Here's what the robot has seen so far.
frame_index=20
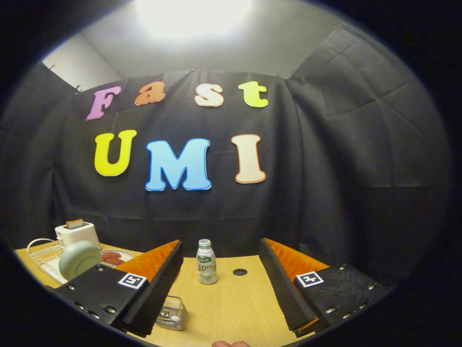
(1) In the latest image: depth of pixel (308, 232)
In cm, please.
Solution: 67.4 cm
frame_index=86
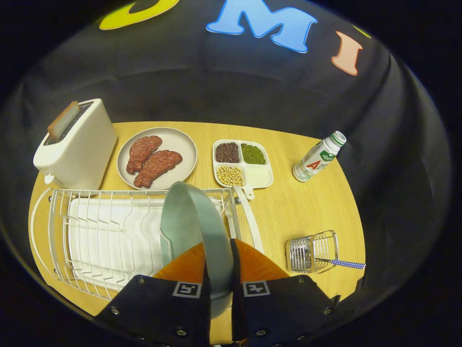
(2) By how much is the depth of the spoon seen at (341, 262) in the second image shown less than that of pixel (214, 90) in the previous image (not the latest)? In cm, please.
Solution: 68.9 cm
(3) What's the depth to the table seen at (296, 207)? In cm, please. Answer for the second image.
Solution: 37.7 cm
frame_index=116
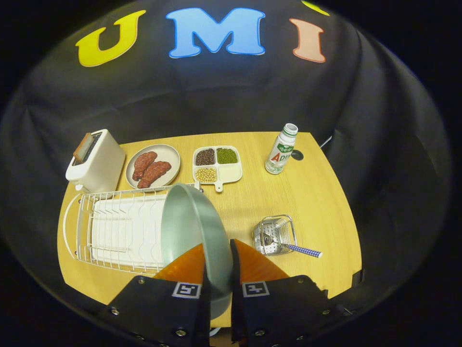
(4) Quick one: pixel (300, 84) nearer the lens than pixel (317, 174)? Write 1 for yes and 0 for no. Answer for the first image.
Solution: 0
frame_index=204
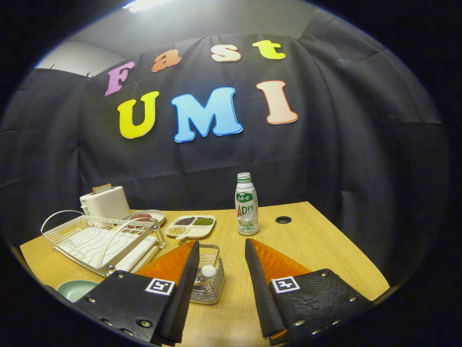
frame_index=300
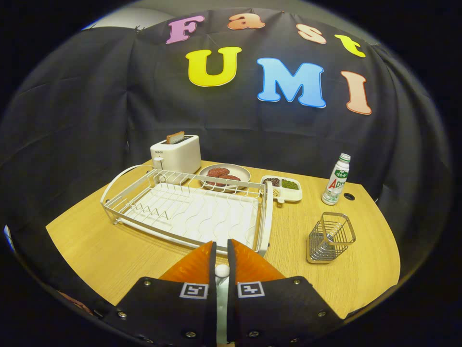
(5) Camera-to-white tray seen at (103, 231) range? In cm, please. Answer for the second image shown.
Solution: 22.2 cm
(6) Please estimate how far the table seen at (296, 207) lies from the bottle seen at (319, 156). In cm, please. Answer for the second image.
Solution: 15.9 cm
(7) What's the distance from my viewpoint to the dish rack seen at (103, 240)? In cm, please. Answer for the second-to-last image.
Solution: 33.9 cm
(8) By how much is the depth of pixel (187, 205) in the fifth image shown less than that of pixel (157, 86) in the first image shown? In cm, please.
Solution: 40.2 cm
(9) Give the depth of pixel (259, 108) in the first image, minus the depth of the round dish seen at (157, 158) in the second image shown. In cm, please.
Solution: 55.3 cm
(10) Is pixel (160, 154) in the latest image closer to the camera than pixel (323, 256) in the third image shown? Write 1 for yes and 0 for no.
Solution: 0
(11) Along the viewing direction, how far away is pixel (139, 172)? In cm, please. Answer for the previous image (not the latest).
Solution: 75.9 cm
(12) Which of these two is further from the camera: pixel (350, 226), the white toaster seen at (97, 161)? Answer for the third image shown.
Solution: pixel (350, 226)
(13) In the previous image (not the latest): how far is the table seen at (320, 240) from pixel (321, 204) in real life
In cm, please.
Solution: 47.1 cm
